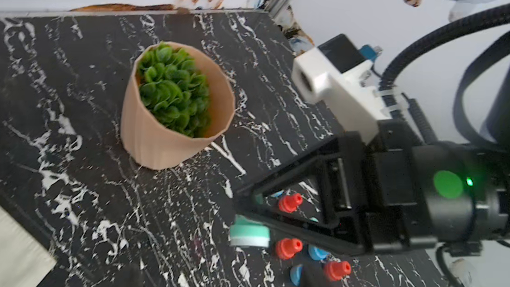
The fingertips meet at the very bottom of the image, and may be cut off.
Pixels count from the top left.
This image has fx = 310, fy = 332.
[request] For the next grasp on the green succulent at pixel (x=173, y=89), shift left or shift right?
[reply] left
[request] how far do the fingers have to go forward to get to the green succulent at pixel (x=173, y=89)
[reply] ~27.1 cm
